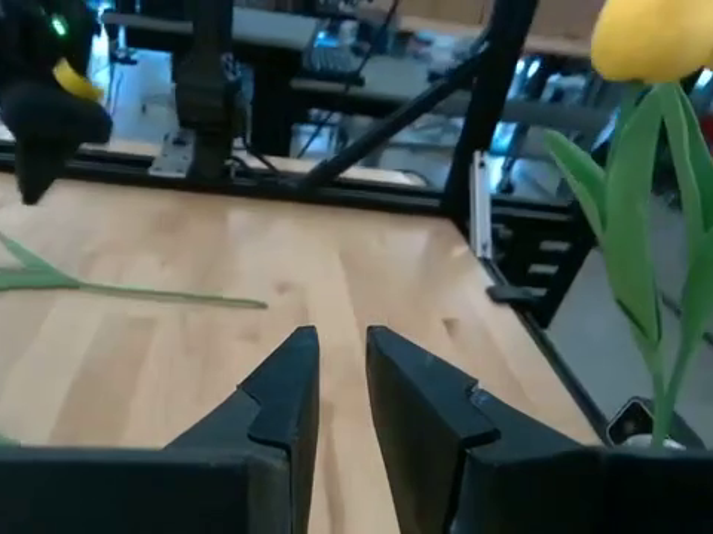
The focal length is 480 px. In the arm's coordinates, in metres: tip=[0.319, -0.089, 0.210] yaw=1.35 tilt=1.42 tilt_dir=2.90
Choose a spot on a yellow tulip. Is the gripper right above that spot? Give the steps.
Yellow tulip: pixel (655, 37)
Going straight down, the gripper lands: below the picture
Error right in the picture ≈ 0.089 m
Error up in the picture ≈ 0.074 m
Picture right, in the arm's axes = (cos(yaw), sin(yaw)) = (cos(1.35), sin(1.35)) = (0.219, 0.976)
Picture up, in the arm's axes = (-sin(yaw), cos(yaw)) = (-0.976, 0.219)
Move = error right · picture right + error up · picture up = 0.089 · (0.219, 0.976) + 0.074 · (-0.976, 0.219) = (-0.053, 0.103) m
Target = tip + move = (0.319, -0.089) + (-0.053, 0.103) = (0.266, 0.014) m
Length of the move = √((-0.053)² + 0.103²) = 0.116 m
Lined up (within 0.02 m)? 0.116 ≥ 0.02, so no
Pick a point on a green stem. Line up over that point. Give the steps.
Green stem: pixel (156, 295)
Going straight down, the gripper lands: below the picture
Error right in the picture ≈ -0.125 m
Error up in the picture ≈ 0.327 m
Picture right, in the arm's axes = (cos(yaw), sin(yaw)) = (cos(1.35), sin(1.35)) = (0.219, 0.976)
Picture up, in the arm's axes = (-sin(yaw), cos(yaw)) = (-0.976, 0.219)
Move = error right · picture right + error up · picture up = -0.125 · (0.219, 0.976) + 0.327 · (-0.976, 0.219) = (-0.347, -0.050) m
Target = tip + move = (0.319, -0.089) + (-0.347, -0.050) = (-0.028, -0.139) m
Length of the move = √((-0.347)² + (-0.050)²) = 0.351 m
Lined up before moving (within 0.02 m)? 0.351 ≥ 0.02, so no
